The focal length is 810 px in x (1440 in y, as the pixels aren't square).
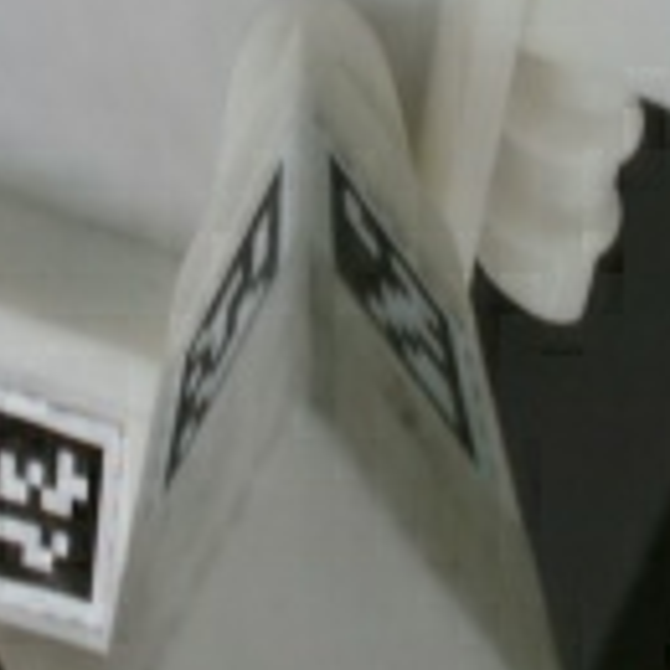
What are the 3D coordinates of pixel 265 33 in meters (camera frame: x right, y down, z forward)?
(-0.012, -0.030, 0.142)

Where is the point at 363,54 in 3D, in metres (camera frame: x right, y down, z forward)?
(0.005, -0.026, 0.134)

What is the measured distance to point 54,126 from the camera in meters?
0.149

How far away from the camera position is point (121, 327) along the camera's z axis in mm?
140

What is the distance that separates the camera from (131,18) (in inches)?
5.70

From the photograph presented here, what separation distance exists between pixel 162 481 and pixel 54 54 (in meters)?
0.077

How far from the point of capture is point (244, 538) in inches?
2.45

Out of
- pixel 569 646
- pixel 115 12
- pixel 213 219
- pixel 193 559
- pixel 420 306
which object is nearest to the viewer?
pixel 193 559

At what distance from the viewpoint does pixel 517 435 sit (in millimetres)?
173

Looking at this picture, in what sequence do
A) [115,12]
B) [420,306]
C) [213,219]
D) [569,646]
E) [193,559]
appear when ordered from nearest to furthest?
[193,559] < [420,306] < [213,219] < [115,12] < [569,646]

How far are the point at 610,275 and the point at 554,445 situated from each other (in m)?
0.024

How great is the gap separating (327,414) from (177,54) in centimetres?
9.6

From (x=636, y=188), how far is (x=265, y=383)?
0.374 feet

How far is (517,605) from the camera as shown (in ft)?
0.240

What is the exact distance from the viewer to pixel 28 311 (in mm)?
134

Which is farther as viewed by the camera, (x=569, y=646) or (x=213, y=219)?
(x=569, y=646)

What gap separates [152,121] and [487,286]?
0.223 ft

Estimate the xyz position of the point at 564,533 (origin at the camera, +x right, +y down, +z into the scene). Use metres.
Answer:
(0.050, 0.024, 0.180)

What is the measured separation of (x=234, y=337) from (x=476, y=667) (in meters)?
0.032

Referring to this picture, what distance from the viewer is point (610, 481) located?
0.177m

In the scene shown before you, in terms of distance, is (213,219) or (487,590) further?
(213,219)

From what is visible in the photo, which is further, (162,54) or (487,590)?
(162,54)

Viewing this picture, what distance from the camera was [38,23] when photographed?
0.144 metres
